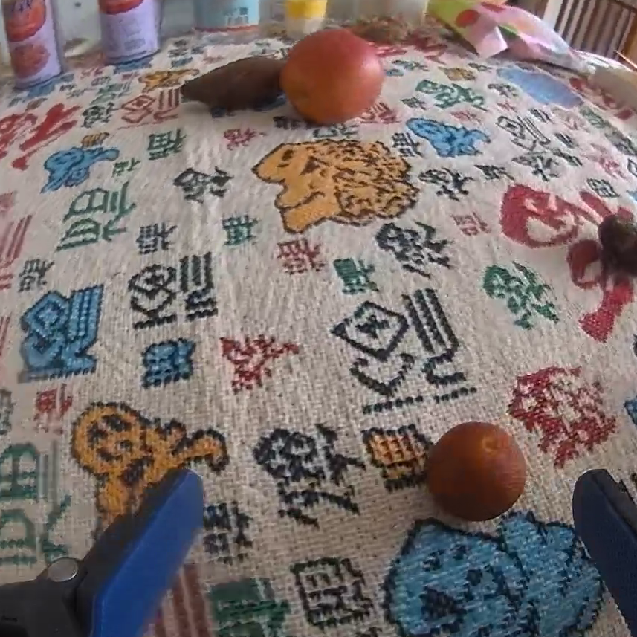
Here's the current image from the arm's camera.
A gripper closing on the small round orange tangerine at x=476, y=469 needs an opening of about 3.1 cm.
